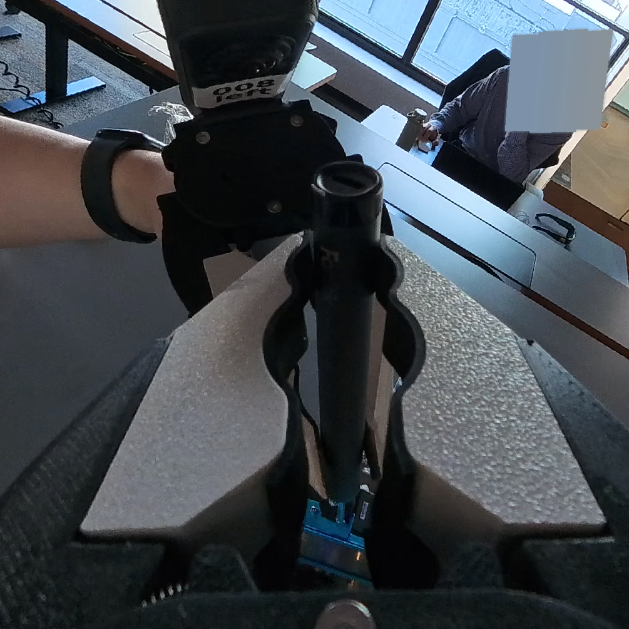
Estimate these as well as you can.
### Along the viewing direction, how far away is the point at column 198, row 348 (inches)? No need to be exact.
4

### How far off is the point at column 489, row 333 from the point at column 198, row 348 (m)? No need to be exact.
0.05

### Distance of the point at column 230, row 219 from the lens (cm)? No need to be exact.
20

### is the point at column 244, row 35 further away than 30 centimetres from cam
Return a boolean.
False

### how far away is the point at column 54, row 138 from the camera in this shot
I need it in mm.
298

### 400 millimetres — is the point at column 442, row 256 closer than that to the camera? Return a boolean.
False

